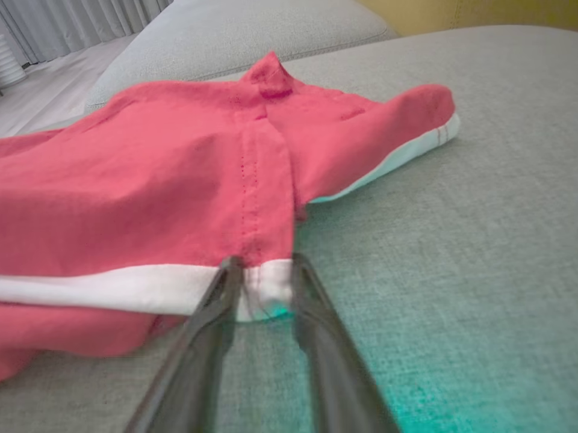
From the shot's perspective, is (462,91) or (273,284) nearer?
(273,284)

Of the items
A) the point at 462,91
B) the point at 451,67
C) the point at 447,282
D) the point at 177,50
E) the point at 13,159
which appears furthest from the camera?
the point at 177,50

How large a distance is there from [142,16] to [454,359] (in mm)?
3819

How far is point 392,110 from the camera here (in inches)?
5.24

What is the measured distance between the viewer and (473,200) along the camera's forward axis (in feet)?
0.415

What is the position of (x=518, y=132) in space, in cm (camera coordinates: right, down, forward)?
(11.3, -4.1, 15.7)

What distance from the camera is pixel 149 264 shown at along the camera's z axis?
0.098 m

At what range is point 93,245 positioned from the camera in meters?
0.096

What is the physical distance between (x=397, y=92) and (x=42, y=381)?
236 mm

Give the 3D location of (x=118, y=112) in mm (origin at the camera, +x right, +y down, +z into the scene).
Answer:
(-100, -62, 170)

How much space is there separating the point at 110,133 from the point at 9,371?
11.2 cm

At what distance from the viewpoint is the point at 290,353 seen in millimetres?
90

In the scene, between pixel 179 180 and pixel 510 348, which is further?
pixel 179 180

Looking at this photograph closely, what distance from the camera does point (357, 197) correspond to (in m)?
0.135

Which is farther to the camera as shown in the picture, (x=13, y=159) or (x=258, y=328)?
(x=13, y=159)

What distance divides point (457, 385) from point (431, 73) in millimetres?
211

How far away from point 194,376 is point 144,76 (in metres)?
0.538

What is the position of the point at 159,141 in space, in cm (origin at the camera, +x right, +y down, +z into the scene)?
(-5.7, -3.4, 12.9)

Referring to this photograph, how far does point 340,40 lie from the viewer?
472 millimetres

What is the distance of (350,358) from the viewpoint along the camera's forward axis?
61 millimetres

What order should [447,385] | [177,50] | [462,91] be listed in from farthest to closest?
[177,50] → [462,91] → [447,385]

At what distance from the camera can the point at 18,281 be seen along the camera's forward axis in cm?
8.9

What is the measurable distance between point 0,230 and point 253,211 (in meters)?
0.088
